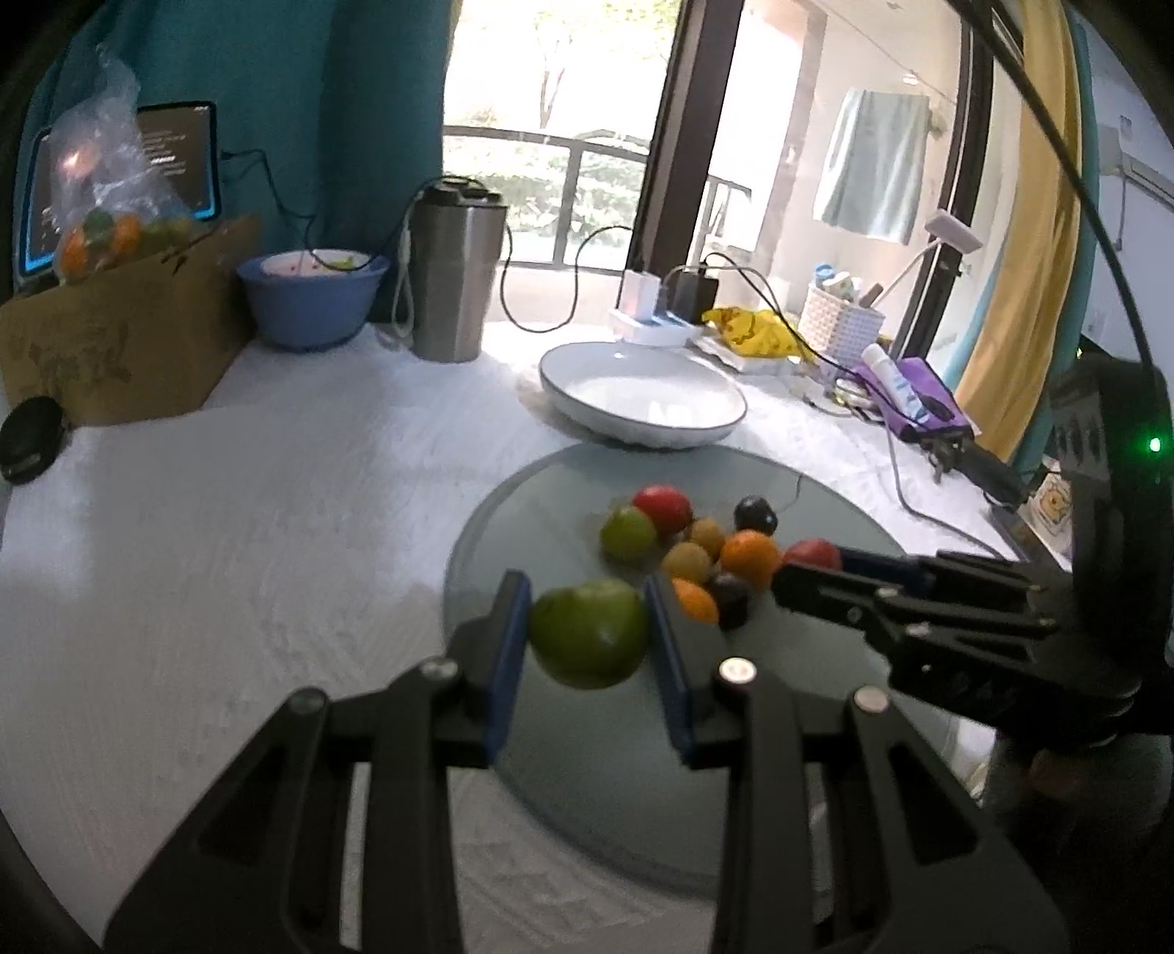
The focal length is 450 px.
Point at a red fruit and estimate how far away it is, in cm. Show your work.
Position in the image: (670, 511)
Edge pixels: (647, 487), (684, 529)
Size in the image = √((684 − 647)² + (529 − 487)²) = 56 px
Actual size ≈ 3.1 cm
Distance from the camera = focal length × actual size / size in the image = 450 × 3.1 / 56 = 24.9 cm
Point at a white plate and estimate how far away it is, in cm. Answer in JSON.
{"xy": [642, 395], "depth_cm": 39.7}
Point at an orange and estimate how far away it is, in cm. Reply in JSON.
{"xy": [752, 555], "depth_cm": 21.2}
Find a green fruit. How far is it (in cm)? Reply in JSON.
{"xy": [588, 634], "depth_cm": 10.4}
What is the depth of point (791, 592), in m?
0.149
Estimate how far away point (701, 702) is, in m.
0.072
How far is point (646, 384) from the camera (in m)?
0.418
